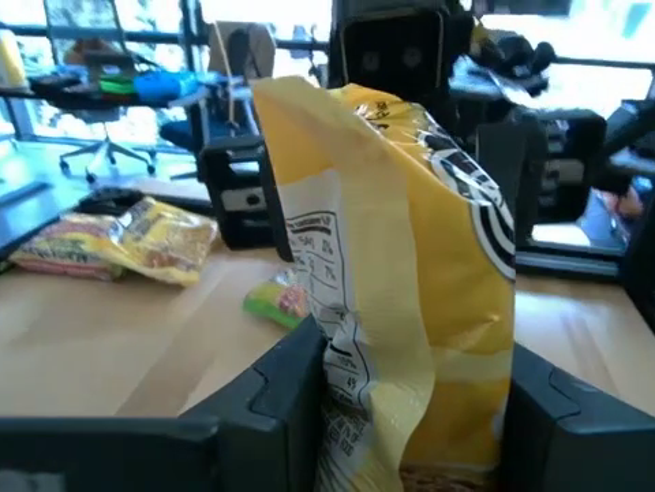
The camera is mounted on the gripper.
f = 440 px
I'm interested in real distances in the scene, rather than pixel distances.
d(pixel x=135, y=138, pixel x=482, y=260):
149 inches
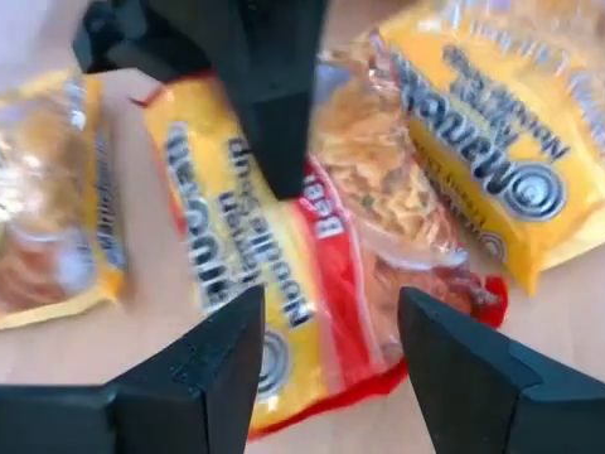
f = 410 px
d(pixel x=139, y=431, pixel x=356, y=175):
5 inches
